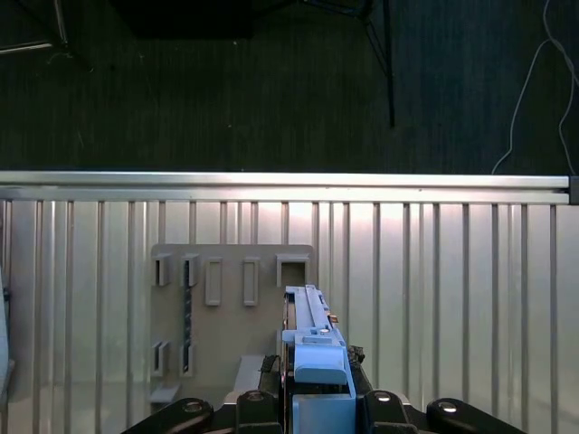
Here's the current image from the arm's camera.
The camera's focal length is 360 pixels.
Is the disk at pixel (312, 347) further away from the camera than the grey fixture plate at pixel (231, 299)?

No

